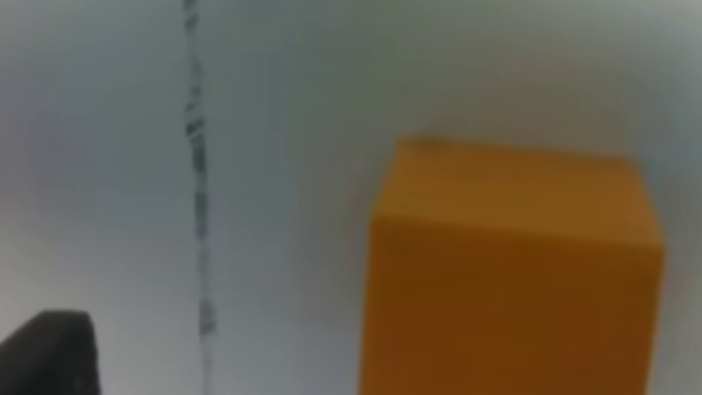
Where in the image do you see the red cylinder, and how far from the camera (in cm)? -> I don't see a red cylinder.
Give a pixel on an orange cube, and its distance along the optical axis in cm. -> (512, 320), 14.4 cm
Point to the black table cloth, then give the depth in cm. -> I'd need a view that shows the black table cloth, and this one doesn't.
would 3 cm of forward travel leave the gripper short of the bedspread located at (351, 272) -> I can't tell, because I don't see any bedspread.
